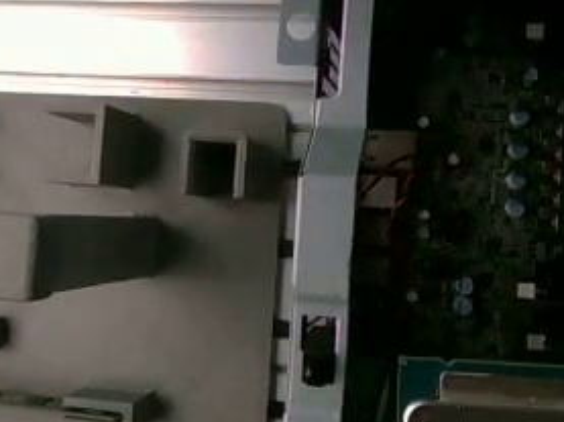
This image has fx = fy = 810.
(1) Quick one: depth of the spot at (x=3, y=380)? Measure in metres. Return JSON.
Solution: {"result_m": 0.422}
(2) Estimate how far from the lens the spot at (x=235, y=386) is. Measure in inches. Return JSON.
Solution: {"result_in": 15.6}
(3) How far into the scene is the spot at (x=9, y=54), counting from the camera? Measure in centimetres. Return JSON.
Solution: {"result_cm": 43.2}
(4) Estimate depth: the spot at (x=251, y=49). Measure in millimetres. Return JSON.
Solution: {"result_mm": 402}
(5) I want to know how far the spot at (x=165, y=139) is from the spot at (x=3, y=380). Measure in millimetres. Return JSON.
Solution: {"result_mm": 150}
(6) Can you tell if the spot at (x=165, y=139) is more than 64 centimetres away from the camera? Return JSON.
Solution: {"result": false}
